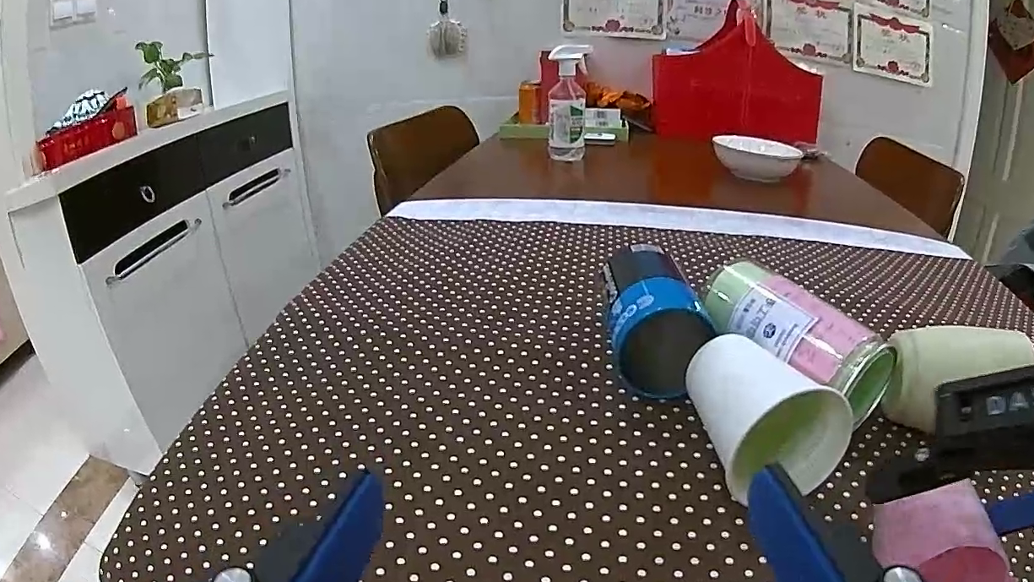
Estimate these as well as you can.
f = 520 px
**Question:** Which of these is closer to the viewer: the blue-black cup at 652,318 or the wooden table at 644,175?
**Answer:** blue-black cup

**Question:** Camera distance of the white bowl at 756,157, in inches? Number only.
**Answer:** 31.5

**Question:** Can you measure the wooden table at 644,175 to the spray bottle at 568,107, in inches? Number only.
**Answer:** 7.6

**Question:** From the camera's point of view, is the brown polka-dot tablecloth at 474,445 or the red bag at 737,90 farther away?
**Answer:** red bag

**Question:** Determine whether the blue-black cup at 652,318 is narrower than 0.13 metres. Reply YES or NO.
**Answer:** YES

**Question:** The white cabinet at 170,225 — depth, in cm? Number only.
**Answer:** 93.3

